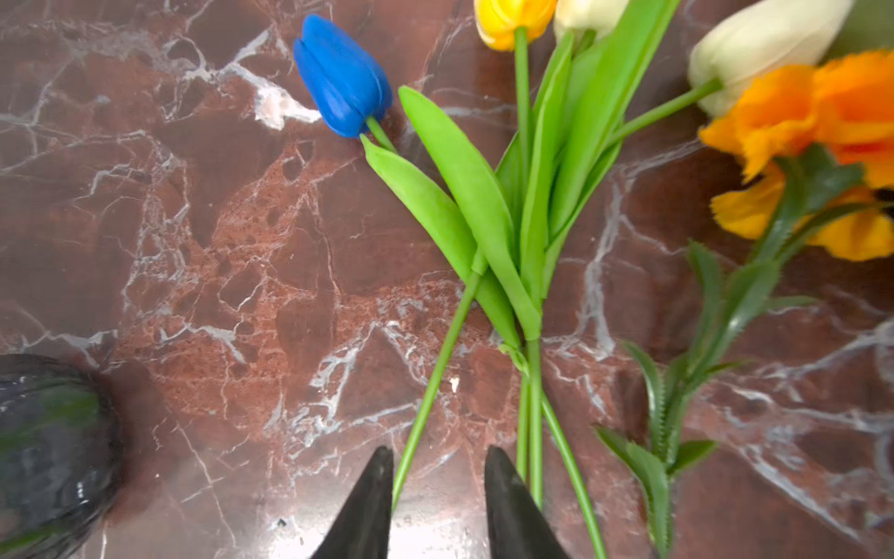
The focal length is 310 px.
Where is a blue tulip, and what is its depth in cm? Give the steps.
Location: (342, 76)
Edges: (308, 89), (370, 56)
Apparent size = √((370 - 308)² + (89 - 56)²) = 70 px
Physical size ≈ 3.1 cm
Distance = focal length × physical size / apparent size = 310 × 3.1 / 70 = 13.7 cm
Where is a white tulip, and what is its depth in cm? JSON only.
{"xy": [780, 33], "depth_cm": 11.2}
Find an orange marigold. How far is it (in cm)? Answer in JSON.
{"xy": [787, 113], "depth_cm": 10.1}
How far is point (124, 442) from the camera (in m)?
0.17
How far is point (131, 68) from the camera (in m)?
0.18
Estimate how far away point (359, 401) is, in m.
0.16
